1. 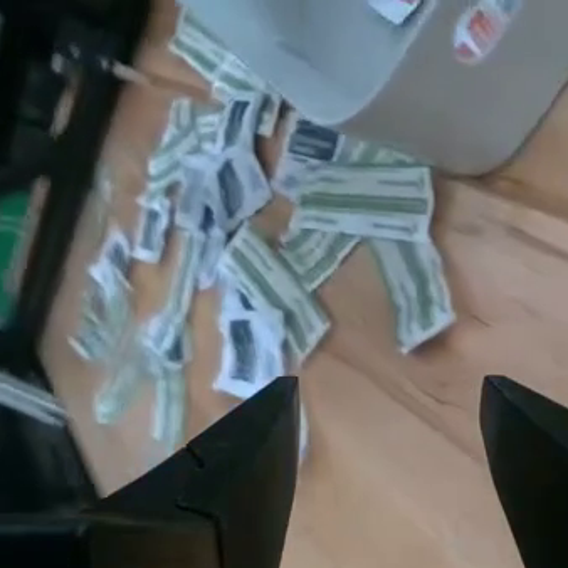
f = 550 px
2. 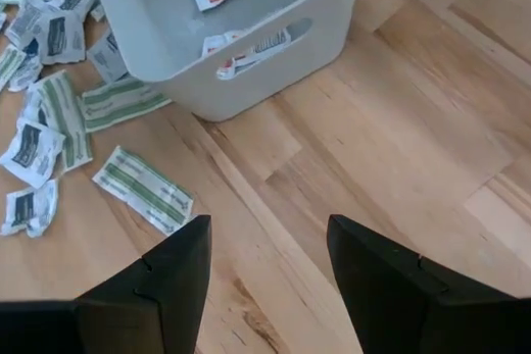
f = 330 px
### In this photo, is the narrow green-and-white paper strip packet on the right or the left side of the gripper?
left

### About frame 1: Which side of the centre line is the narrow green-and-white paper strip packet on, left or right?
right

